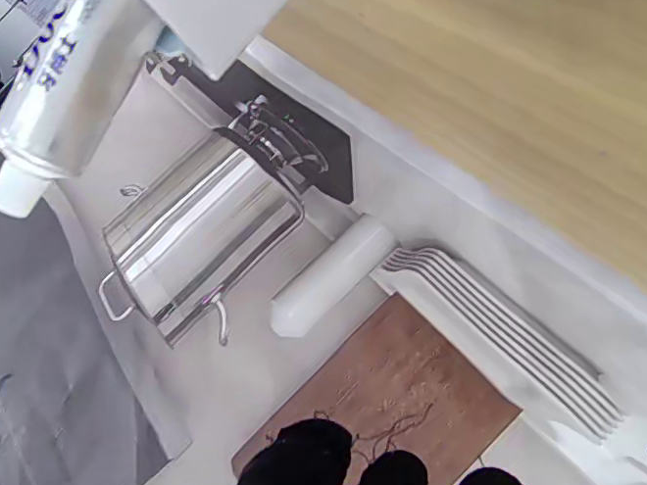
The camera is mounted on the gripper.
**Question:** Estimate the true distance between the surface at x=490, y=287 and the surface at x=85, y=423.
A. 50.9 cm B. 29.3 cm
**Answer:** A. 50.9 cm

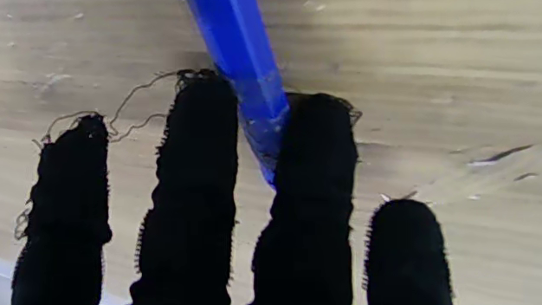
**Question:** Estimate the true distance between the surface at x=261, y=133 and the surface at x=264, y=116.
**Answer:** 0.7 cm

